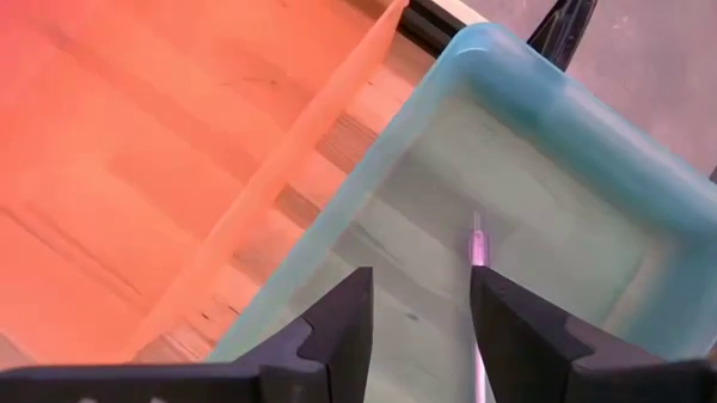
<question>To bring the pink pen at (479, 239) within the gripper's grasp, should the gripper travel toward the camera image's left side?</question>
<answer>no</answer>
<question>To move the pink pen at (479, 239) off the picture by the shortest route, should it be slid left or right?</question>
<answer>right</answer>
